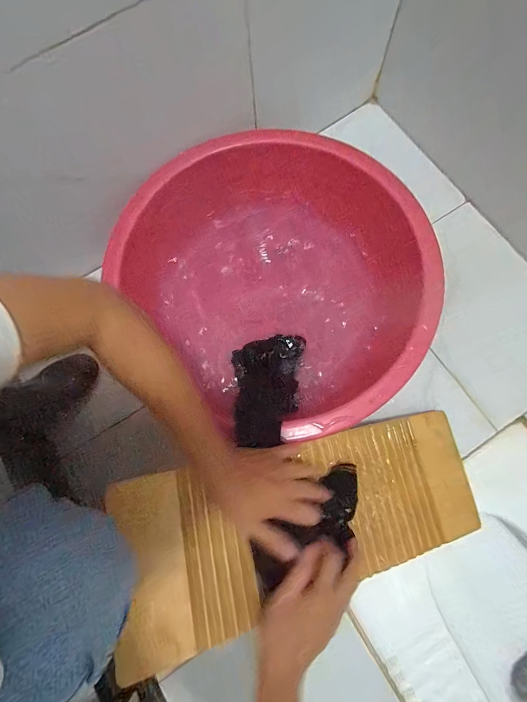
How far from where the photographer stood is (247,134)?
1.755 feet

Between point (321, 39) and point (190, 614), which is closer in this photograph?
point (190, 614)

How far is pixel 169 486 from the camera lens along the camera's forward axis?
1.244ft

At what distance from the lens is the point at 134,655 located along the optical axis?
32.6 cm

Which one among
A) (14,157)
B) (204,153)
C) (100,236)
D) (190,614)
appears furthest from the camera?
(100,236)

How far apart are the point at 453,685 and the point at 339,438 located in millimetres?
422

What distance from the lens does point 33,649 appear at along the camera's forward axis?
191 millimetres

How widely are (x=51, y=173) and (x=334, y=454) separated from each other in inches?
24.63

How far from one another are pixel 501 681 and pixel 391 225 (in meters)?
0.928

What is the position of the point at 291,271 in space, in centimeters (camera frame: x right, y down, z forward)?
(5.6, -15.7, 60.7)

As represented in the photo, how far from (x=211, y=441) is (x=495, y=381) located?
2.102 ft

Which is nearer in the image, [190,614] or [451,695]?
[190,614]

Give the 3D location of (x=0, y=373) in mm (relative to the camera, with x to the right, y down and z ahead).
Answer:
(-175, 15, 204)

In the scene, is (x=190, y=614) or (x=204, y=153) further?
(x=204, y=153)

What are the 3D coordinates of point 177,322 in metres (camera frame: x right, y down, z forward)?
(-0.164, -0.054, 0.584)

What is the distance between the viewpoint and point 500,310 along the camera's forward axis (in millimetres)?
653

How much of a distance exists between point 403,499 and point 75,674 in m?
0.440

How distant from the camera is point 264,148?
1.796 feet

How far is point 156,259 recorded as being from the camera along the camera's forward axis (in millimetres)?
575

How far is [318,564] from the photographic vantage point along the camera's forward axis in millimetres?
327

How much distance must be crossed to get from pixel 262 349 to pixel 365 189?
0.346 m

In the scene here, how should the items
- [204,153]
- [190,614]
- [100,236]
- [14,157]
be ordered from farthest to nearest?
[100,236] → [204,153] → [14,157] → [190,614]

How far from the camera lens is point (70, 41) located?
1.123 ft
